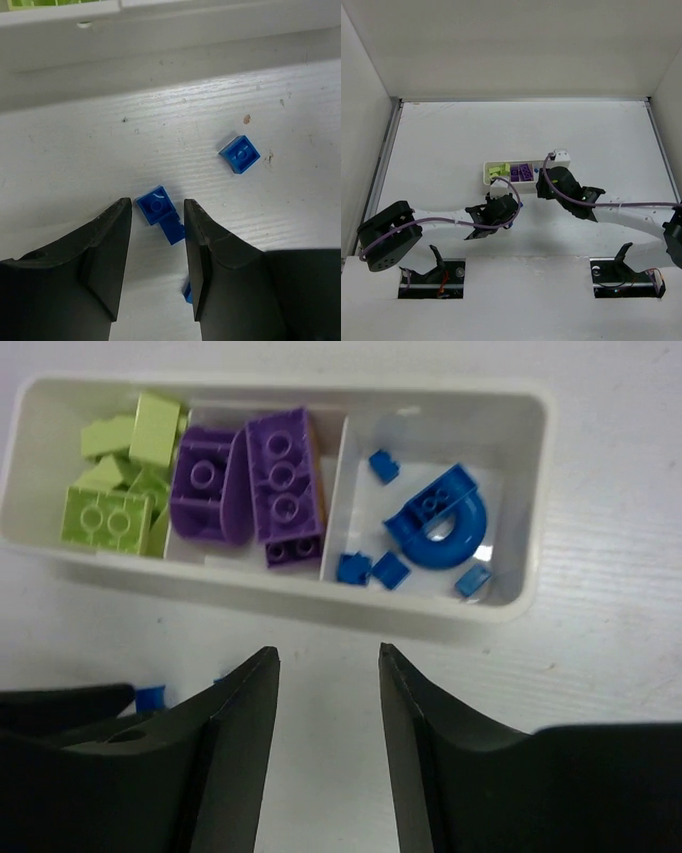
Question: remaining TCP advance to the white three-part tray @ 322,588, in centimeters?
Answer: 3.6cm

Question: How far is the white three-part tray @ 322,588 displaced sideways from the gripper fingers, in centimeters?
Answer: left 0.3cm

